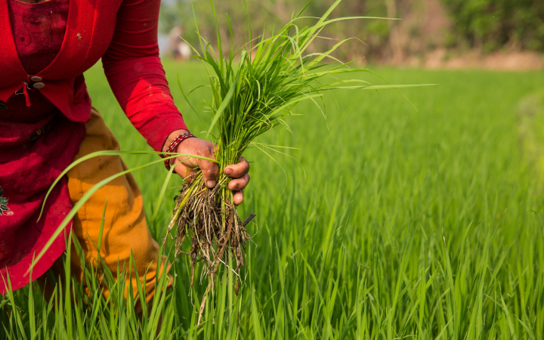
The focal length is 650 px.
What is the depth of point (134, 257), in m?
0.995
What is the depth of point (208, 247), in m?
0.957
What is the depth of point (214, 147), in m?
0.964
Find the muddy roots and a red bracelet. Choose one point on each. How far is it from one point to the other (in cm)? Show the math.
Muddy roots: at (209, 229), depth ≈ 94.5 cm
Red bracelet: at (174, 147), depth ≈ 96.4 cm
Offset across the image ≈ 13.1 cm
Depth offset = 96.4 - 94.5 = 1.9 cm
Distance = √(offset across the image² + depth offset²) = √(13.1² + 1.9²) = 13.2 cm
